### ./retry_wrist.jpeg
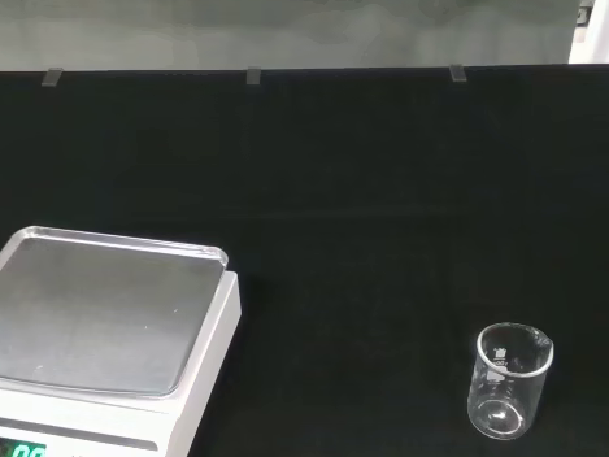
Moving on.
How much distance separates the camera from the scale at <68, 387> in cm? 55.3 centimetres
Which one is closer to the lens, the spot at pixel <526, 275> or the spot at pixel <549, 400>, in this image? the spot at pixel <549, 400>
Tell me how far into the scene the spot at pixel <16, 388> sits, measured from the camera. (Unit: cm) 55.9 centimetres
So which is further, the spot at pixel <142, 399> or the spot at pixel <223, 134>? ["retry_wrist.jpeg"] the spot at pixel <223, 134>
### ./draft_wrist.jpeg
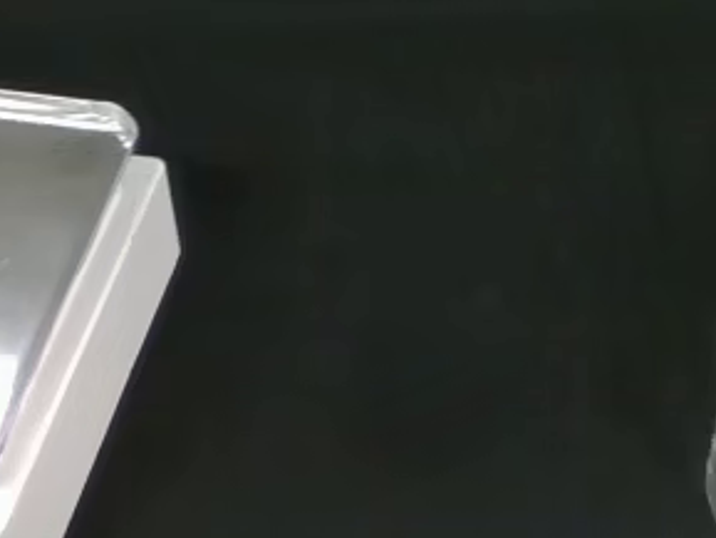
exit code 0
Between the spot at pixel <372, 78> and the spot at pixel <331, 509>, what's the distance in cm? 21.7 centimetres
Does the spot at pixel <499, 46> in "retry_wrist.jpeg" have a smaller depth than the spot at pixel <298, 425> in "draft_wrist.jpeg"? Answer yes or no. no
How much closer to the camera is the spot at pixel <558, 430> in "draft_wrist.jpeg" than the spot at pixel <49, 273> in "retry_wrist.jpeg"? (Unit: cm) 11.7 centimetres
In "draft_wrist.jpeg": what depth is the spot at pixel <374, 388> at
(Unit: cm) 53.6 centimetres
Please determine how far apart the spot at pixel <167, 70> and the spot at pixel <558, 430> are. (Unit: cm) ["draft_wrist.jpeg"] 24.6 centimetres
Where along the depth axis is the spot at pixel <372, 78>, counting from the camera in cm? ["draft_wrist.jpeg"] 64.8 centimetres
